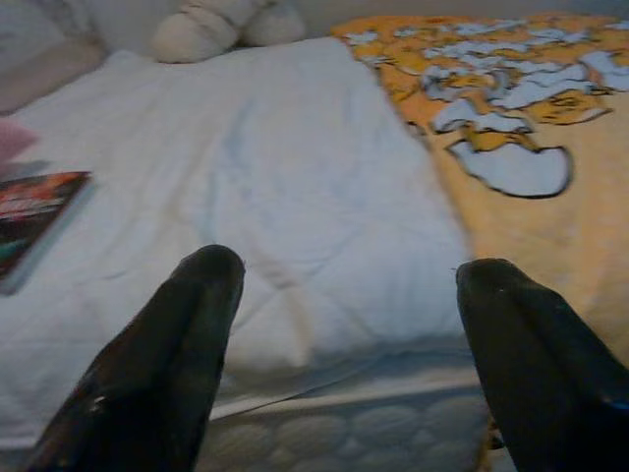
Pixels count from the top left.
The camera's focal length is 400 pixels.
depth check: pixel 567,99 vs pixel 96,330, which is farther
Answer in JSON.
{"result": "pixel 567,99"}
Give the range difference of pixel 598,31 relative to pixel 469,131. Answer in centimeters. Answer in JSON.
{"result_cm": 47.4}
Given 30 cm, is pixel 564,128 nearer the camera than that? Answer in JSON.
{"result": false}
